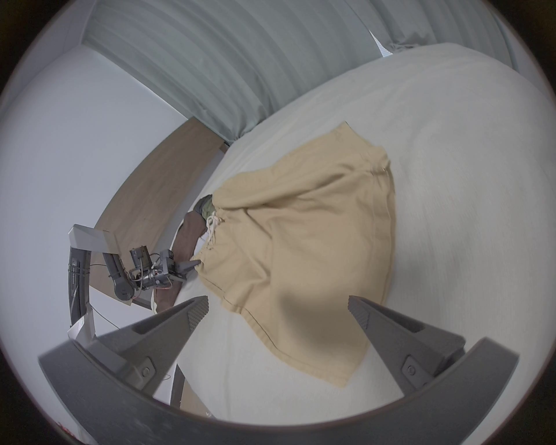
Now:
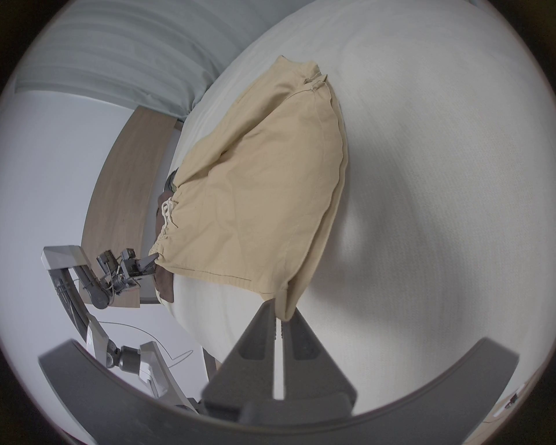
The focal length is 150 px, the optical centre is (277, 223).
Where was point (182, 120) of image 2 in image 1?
[228, 143]
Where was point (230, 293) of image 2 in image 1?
[239, 355]
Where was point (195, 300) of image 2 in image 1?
[195, 337]
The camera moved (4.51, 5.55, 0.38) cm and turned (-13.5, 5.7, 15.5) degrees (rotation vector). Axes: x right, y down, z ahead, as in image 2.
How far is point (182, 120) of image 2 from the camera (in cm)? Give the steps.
Same point in image 1: (228, 143)
Lens distortion: too large to triangulate
Depth ≈ 104.7 cm
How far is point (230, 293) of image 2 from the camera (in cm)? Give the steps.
Same point in image 1: (239, 355)
Lens distortion: too large to triangulate
Depth ≈ 20.9 cm
